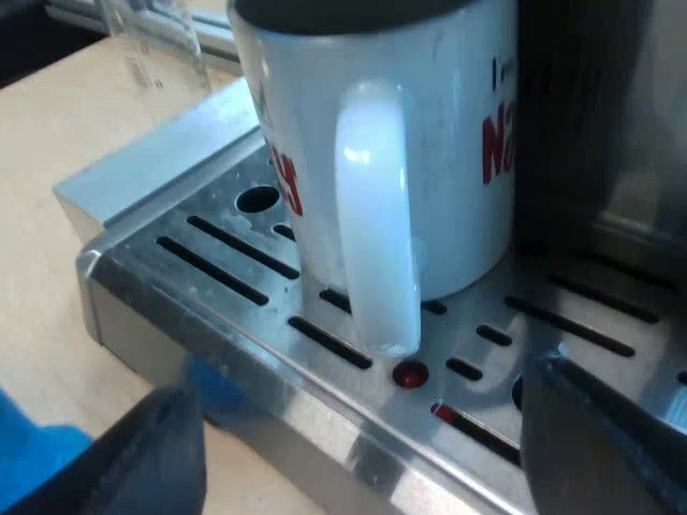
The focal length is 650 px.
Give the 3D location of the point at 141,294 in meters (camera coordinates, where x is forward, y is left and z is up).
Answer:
(0.247, 0.080, -0.010)

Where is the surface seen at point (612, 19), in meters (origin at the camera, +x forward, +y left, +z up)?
(0.188, -0.073, 0.071)

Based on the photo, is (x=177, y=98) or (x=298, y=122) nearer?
(x=298, y=122)

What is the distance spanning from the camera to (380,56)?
15.7cm

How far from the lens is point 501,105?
0.184m

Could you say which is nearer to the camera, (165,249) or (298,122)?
(298,122)

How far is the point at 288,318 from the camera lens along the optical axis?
0.734 ft

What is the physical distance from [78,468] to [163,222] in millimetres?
205

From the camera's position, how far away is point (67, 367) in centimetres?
30.1

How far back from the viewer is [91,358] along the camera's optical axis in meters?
0.302

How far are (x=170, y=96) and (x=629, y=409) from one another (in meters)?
0.357

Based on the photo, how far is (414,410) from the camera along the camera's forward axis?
18.9 centimetres

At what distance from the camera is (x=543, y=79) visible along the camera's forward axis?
212mm

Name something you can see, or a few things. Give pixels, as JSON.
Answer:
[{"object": "measuring glass", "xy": [150, 48]}]

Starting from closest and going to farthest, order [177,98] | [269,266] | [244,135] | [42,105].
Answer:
[269,266] < [244,135] < [177,98] < [42,105]

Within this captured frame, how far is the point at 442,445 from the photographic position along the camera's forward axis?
18.0 centimetres

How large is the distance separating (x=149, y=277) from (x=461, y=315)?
119mm

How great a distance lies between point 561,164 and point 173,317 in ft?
0.480
